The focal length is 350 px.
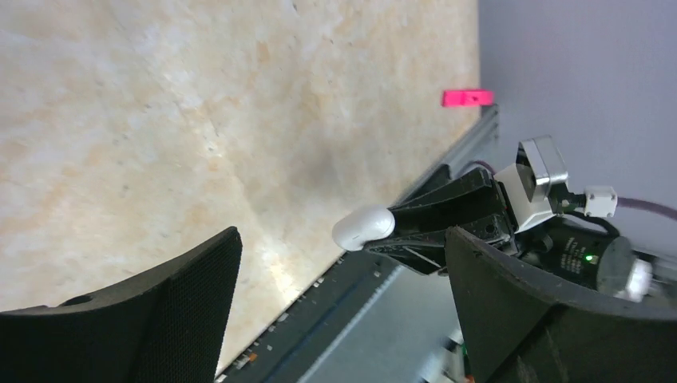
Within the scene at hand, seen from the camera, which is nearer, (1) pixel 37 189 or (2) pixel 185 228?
(1) pixel 37 189

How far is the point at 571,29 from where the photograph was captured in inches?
21.40

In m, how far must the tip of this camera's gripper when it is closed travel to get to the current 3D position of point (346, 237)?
0.17

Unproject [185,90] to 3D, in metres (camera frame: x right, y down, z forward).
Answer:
(-0.128, -0.082, 0.277)

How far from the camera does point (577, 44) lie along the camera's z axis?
549 mm

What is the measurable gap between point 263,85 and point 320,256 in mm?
226

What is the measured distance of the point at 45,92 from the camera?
21.6 cm

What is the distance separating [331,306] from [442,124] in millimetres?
347

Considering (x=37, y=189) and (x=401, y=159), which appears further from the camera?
(x=401, y=159)

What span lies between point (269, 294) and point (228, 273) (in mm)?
287

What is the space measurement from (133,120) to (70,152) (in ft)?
0.15

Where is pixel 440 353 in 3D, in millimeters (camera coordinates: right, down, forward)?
(236, 399, 843)

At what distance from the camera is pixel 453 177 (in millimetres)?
644

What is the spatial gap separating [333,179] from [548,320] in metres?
0.36

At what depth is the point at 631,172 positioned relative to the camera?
23.97 inches

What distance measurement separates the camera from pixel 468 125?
0.66 m

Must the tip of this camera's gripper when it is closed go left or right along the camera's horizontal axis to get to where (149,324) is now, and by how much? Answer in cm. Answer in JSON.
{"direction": "left", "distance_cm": 4.4}

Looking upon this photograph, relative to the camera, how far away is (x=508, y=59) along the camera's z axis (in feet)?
2.07

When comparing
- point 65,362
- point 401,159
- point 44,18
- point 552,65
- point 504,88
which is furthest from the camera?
point 504,88

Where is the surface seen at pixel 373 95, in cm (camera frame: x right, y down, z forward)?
(3.7, -12.3, 44.1)

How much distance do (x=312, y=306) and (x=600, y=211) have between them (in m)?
0.34

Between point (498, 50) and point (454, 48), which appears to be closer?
point (454, 48)

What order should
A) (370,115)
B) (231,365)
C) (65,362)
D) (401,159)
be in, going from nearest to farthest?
1. (65,362)
2. (231,365)
3. (370,115)
4. (401,159)

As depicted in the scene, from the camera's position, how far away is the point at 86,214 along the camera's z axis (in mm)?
249

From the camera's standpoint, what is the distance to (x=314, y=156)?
0.40 m

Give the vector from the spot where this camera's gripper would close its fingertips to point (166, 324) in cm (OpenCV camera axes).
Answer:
(-4.4, 1.4, -6.4)

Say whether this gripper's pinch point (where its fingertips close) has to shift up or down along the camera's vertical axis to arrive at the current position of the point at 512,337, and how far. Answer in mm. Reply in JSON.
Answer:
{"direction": "down", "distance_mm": 19}
